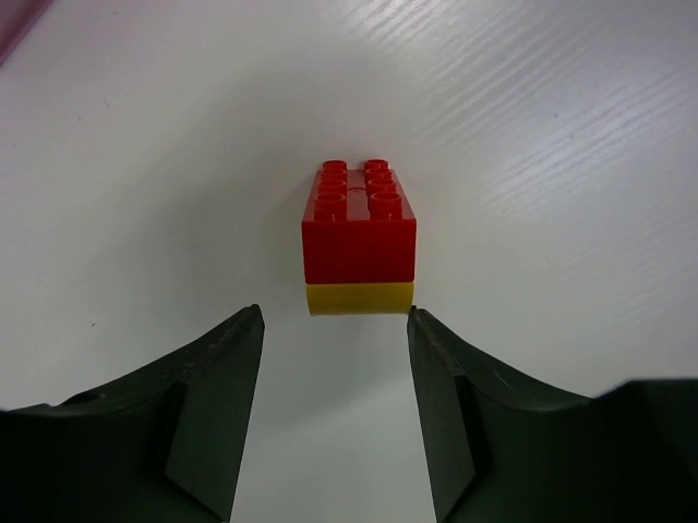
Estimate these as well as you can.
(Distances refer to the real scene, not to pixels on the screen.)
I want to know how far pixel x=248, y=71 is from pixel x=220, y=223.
Approx. 62 mm
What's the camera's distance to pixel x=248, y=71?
Approx. 157 mm
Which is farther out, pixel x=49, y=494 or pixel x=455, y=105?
Pixel x=455, y=105
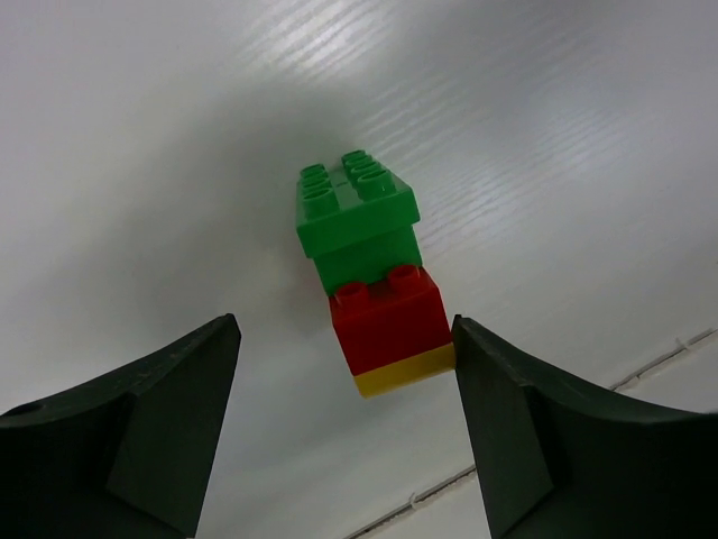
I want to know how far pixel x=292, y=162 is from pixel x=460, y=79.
Approx. 70 mm
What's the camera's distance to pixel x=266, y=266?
Approx. 178 mm
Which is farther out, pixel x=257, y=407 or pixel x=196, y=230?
Pixel x=257, y=407
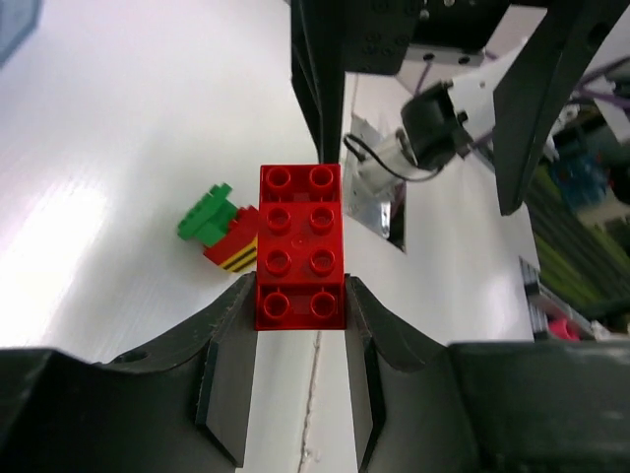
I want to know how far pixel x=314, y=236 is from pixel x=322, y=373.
Approx. 286 mm
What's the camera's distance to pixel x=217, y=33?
Approx. 490 mm
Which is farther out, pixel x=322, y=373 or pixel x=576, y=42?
Pixel x=322, y=373
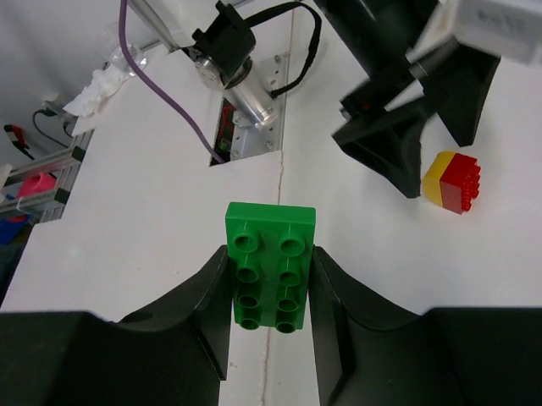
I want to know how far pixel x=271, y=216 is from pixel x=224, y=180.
Approx. 403 mm
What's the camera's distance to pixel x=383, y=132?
Approx. 223 mm
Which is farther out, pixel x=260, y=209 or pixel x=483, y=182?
Pixel x=483, y=182
